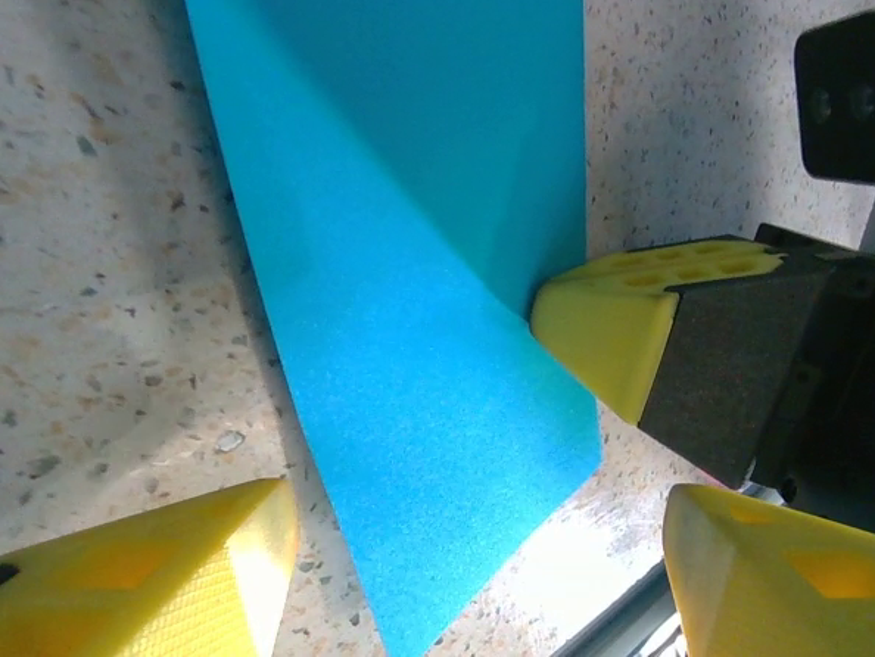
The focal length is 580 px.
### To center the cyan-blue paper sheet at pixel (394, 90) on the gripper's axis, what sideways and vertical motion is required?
1.9 cm to the left and 5.8 cm up, roughly.

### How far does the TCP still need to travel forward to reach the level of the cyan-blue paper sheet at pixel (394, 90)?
Around 5.9 cm to go.

